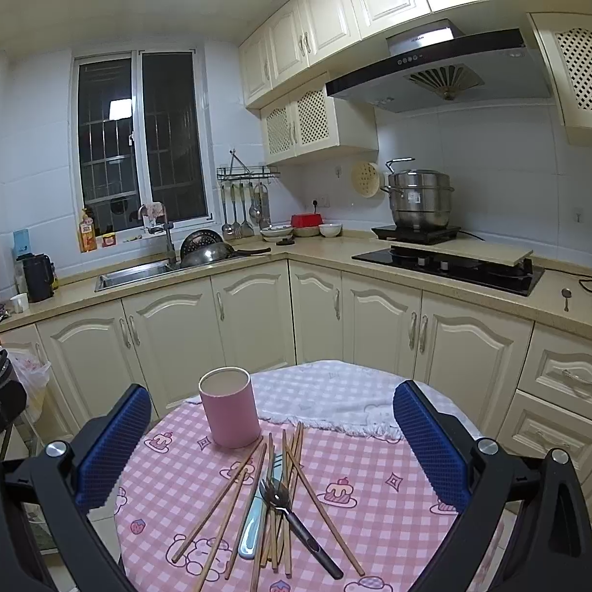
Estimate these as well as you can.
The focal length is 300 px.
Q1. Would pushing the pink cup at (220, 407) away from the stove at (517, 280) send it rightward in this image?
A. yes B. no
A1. B

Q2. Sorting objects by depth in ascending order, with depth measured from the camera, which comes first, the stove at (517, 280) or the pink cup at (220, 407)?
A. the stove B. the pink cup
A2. B

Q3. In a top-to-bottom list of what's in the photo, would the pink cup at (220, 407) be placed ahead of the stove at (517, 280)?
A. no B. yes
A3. A

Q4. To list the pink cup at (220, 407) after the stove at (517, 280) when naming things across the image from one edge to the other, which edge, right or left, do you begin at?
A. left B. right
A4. B

